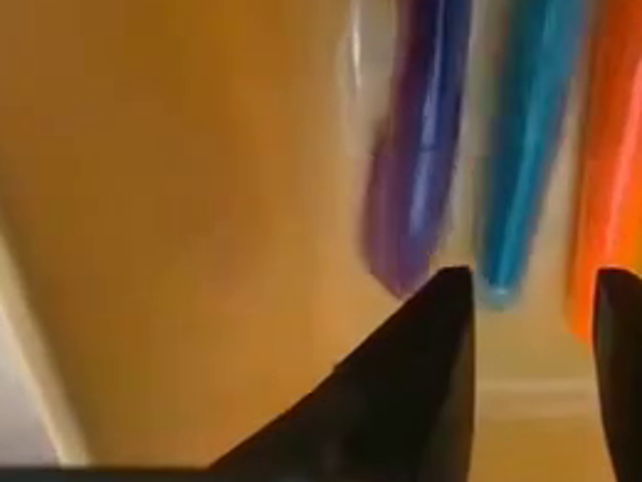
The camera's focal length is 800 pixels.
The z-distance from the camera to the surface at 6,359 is 19.6 cm.
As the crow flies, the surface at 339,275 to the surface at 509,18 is 6.2 cm.
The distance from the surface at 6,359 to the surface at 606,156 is 13.9 cm.
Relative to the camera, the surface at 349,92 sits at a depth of 14.1 cm.
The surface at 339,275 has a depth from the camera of 16.3 cm.
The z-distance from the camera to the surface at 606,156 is 13.5 cm.
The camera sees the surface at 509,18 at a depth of 12.8 cm.
